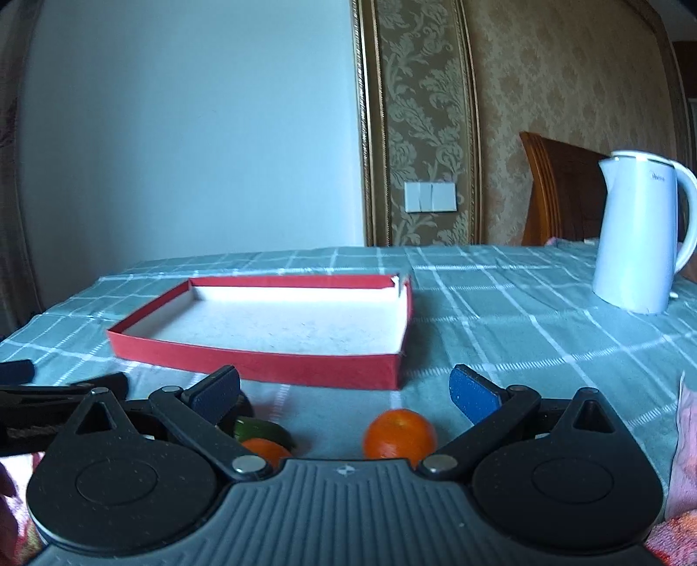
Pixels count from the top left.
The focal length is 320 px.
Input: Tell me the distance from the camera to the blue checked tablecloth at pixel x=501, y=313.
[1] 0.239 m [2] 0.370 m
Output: 2
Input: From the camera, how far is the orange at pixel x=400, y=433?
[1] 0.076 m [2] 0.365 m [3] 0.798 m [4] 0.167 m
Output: 4
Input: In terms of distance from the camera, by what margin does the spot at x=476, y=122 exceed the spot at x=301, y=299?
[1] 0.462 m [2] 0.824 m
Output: 1
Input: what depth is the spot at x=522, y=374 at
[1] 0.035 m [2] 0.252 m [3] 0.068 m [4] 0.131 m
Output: 2
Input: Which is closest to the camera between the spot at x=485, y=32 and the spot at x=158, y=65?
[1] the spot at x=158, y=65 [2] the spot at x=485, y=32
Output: 1
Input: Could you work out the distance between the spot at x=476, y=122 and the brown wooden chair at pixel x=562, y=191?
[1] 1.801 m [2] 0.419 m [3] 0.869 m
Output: 2
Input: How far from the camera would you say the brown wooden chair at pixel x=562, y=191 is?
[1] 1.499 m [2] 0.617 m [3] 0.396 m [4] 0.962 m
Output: 4
